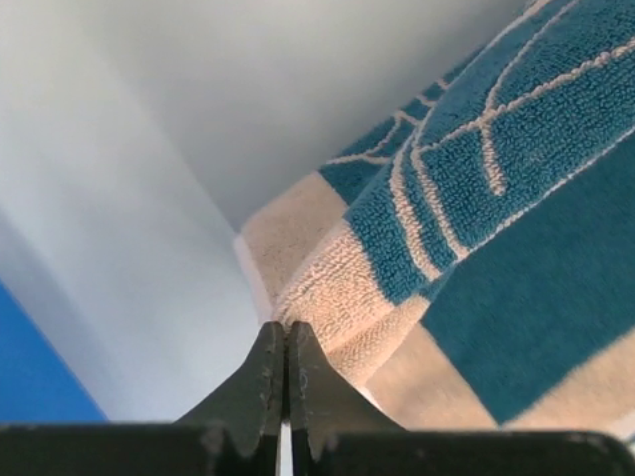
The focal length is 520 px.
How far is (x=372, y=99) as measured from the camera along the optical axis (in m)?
0.273

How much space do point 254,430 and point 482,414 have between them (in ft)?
0.785

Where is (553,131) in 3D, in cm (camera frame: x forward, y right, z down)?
(15.0, 6.5, -2.9)

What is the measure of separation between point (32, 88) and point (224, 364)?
176 millimetres

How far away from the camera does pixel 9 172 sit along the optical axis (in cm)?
26.9

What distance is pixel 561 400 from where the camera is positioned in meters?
0.282

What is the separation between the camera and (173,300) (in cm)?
28.0

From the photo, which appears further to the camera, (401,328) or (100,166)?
(100,166)

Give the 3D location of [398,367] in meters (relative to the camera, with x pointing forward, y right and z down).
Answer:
(0.279, 0.044, 0.070)

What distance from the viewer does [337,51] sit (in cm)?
27.0

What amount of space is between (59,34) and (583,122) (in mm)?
245

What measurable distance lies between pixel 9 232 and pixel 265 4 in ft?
0.589

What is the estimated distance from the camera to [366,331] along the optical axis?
0.158 m

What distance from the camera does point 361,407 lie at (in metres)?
0.086

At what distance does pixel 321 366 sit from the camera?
0.354 feet

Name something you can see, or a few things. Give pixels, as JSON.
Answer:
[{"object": "towel", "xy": [529, 218]}]

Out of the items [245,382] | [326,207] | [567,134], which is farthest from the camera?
[326,207]

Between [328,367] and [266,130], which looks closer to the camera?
[328,367]
